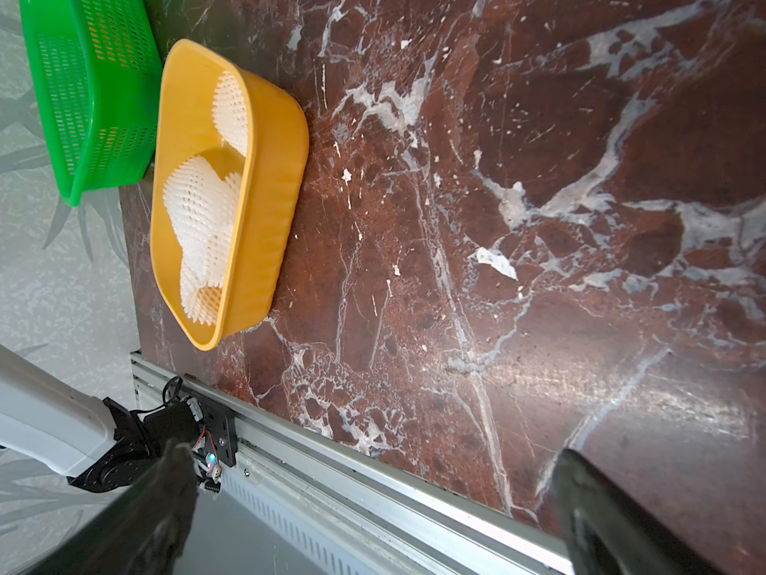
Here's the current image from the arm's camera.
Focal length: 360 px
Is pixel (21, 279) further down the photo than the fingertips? No.
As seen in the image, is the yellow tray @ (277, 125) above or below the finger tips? In the image, the yellow tray @ (277, 125) is above the finger tips.
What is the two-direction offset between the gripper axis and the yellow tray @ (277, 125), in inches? Move the gripper 2.8 inches to the left and 2.0 inches up.
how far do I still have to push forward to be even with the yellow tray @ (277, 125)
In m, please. Around 0.220 meters to go.
